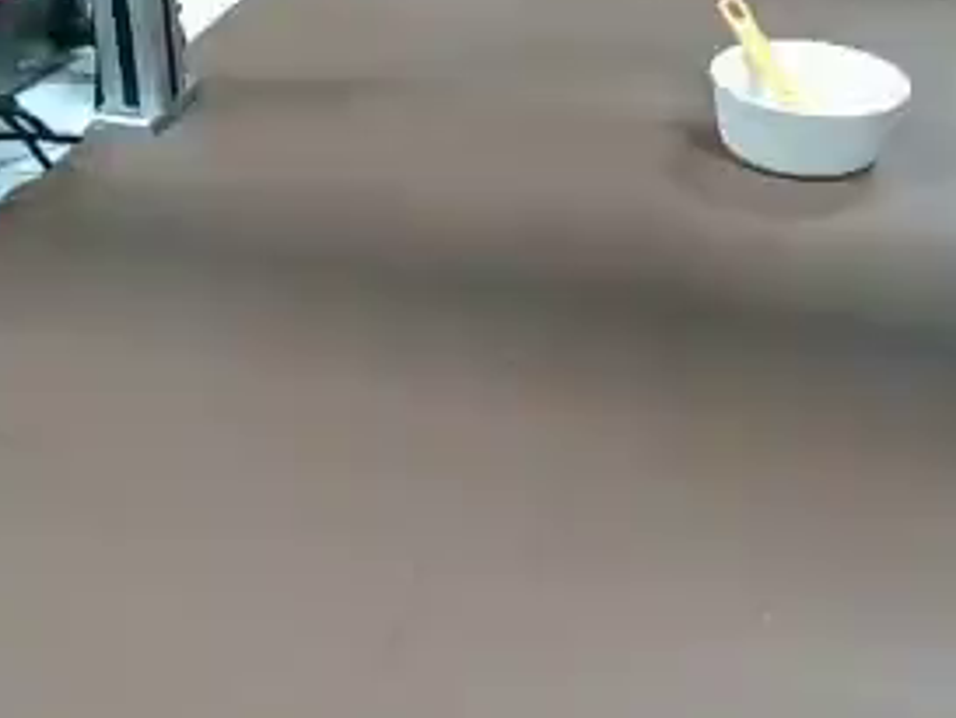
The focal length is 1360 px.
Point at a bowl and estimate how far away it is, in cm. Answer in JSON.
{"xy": [824, 138], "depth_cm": 78.6}
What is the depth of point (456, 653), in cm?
47.7
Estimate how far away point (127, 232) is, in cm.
72.4
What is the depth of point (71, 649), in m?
0.473
